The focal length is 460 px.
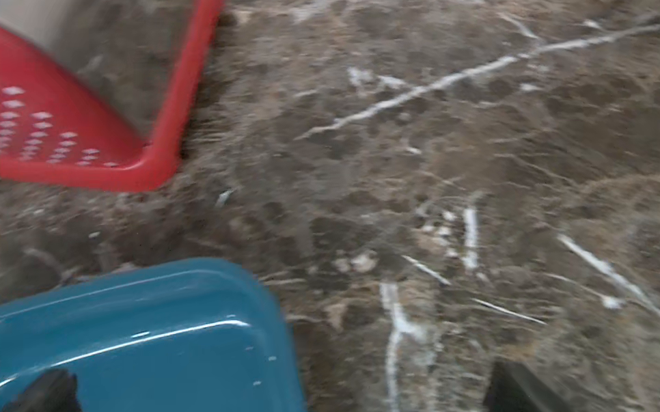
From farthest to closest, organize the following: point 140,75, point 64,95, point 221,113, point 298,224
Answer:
point 221,113
point 298,224
point 140,75
point 64,95

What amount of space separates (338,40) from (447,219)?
0.159 m

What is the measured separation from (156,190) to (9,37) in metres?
0.164

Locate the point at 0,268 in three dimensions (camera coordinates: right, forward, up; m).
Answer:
(-0.252, 0.338, -0.044)

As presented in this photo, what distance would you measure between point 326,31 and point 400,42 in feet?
0.199

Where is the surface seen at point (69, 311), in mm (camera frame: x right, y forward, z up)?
(-153, 266, -56)

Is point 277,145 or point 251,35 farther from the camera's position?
point 251,35

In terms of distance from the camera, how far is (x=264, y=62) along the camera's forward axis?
36.8 centimetres

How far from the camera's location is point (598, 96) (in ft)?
1.108

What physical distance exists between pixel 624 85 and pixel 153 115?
1.092ft

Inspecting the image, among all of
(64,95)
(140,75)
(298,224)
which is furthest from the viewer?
(298,224)

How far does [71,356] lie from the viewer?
1.012ft

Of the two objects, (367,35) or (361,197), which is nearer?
(361,197)

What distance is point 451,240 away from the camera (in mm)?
317

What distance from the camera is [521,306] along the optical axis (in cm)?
30.3

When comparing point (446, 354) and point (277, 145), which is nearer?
point (446, 354)

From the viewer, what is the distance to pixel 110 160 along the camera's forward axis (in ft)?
0.975

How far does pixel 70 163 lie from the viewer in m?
0.309

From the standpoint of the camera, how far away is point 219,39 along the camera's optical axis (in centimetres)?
37.9

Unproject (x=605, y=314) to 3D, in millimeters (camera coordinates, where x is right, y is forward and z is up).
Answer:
(159, 300, -56)

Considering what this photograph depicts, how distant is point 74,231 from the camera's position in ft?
1.119

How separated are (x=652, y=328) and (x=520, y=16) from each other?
21.4 cm

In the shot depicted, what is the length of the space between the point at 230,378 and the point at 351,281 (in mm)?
94
